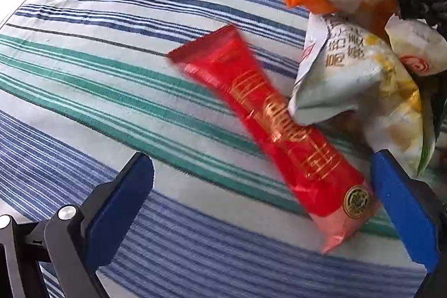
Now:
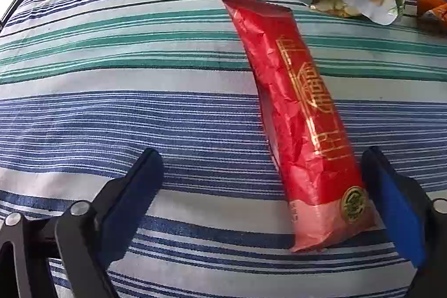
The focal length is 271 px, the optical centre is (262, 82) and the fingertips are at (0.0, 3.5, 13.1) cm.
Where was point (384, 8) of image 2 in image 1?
[406, 155]
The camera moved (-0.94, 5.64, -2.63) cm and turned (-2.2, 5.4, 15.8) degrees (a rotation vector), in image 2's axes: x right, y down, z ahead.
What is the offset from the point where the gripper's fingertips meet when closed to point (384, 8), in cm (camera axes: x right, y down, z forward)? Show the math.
In image 1: (406, 155)
Lens distortion: too large to triangulate
Depth: about 14.3 cm
Right of the camera: about 7.2 cm
Down from the camera: about -4.4 cm
Offset = (right, down, depth) - fingertips = (7.2, -4.4, 14.3) - (0.0, 3.5, 13.1) = (7.2, -7.9, 1.2) cm
Between the fingers? no
